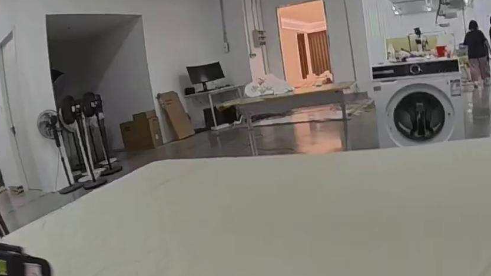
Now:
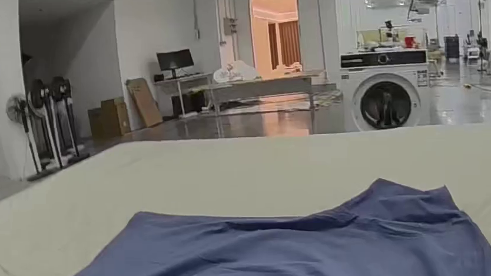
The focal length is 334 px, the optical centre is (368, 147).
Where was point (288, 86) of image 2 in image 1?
[319, 98]
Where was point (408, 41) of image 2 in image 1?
[439, 50]
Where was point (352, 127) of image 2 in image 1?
[386, 140]
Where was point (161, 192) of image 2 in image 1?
[194, 216]
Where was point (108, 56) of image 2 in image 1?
[138, 71]
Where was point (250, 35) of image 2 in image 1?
[279, 46]
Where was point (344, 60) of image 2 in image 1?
[376, 72]
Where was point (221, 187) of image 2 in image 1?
[255, 211]
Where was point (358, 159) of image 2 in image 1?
[393, 181]
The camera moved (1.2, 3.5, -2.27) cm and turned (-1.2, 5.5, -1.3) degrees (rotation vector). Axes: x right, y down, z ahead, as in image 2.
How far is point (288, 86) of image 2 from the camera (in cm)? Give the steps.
Same point in image 1: (319, 98)
Lens distortion: small
Corrected for the turn = (319, 98) rotated by (1.2, -5.5, 1.3) degrees = (287, 88)
Shift in y = 88 - 86 = 2 px, too small to triangulate
Depth ≈ 226.1 cm
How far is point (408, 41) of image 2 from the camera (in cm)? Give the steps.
Same point in image 1: (439, 50)
Lens distortion: small
Corrected for the turn = (439, 50) rotated by (1.2, -5.5, 1.3) degrees = (409, 45)
Shift in y = 45 - 41 = 4 px, too small to triangulate
Depth ≈ 231.4 cm
